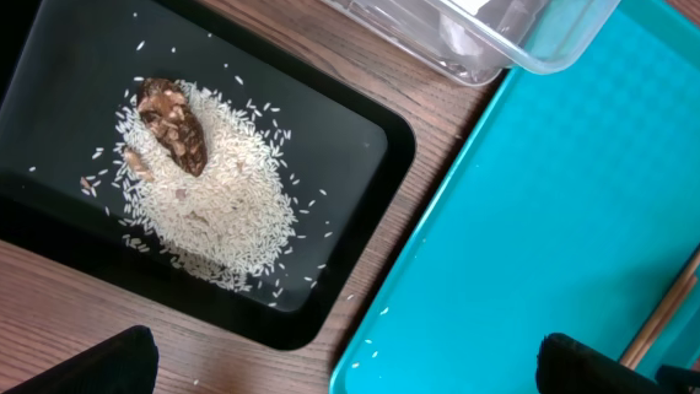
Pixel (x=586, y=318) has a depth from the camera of 35.6 centimetres.
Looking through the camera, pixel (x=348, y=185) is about 30.3 centimetres away.
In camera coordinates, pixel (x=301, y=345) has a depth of 29.2 centimetres.
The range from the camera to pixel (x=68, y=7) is 25.6 centimetres.
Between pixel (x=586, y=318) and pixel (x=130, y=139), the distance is 40.3 centimetres.
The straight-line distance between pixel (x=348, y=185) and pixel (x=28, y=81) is 22.5 centimetres.
